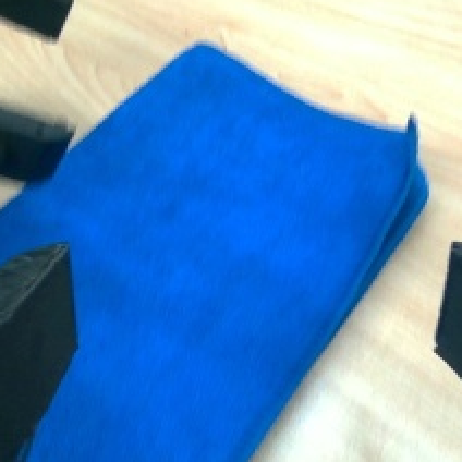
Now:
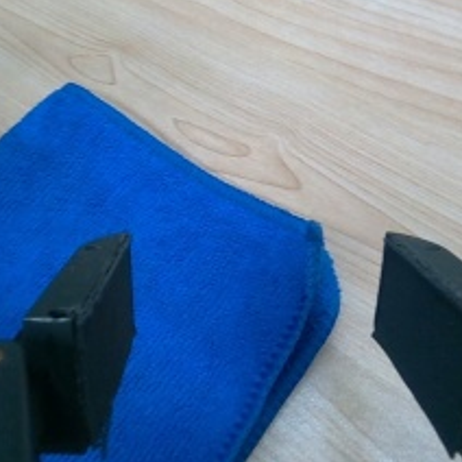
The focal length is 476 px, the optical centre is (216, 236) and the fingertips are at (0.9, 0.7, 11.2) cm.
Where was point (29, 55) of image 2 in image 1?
[152, 32]
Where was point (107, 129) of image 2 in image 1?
[227, 78]
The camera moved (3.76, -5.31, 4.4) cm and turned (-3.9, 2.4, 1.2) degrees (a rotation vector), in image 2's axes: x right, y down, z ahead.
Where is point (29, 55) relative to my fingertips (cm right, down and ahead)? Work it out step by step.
Match in image 1: (152, 32)
Lens distortion: small
With the camera's turn undone = (152, 32) rotated by (3.9, -2.4, -1.2) degrees = (124, -7)
Shift in x = 124 - 29 = 95 px
Pixels from centre = 124 - 216 = -92 px
Depth = (focal length × move right - pixels from centre × move ahead) / shift = (476 × 3.76 - (-92) × 4.4) / 95 = (1789.76 - (-404.8)) / 95 = 2194.56 / 95 = 23.1 cm
Right of the camera = (x - centre x) × depth / focal length = (29 - 216) × 23.1 / 476 = -9.1 cm
Down from the camera = (y - centre y) × depth / focal length = (55 - 236) × 23.1 / 476 = -8.8 cm
Offset = (right, down, depth) - fingertips = (-9.1, -8.8, 23.1) - (0.9, 0.7, 11.2) = (-10.0, -9.5, 11.9) cm
If I closed now, would that point be between the fingertips? no
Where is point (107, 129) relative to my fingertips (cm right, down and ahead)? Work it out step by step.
Match in image 1: (227, 78)
Lens distortion: small
With the camera's turn undone = (227, 78) rotated by (3.9, -2.4, -1.2) degrees = (203, 41)
Shift in x = 203 - 107 = 96 px
Pixels from centre = 203 - 216 = -13 px
Depth = (focal length × move right - pixels from centre × move ahead) / shift = (476 × 3.76 - (-13) × 4.4) / 96 = (1789.76 - (-57.2)) / 96 = 1846.96 / 96 = 19.2 cm
Right of the camera = (x - centre x) × depth / focal length = (107 - 216) × 19.2 / 476 = -4.4 cm
Down from the camera = (y - centre y) × depth / focal length = (129 - 236) × 19.2 / 476 = -4.3 cm
Offset = (right, down, depth) - fingertips = (-4.4, -4.3, 19.2) - (0.9, 0.7, 11.2) = (-5.3, -5.0, 8.0) cm
If I closed now, would that point be between the fingertips? no
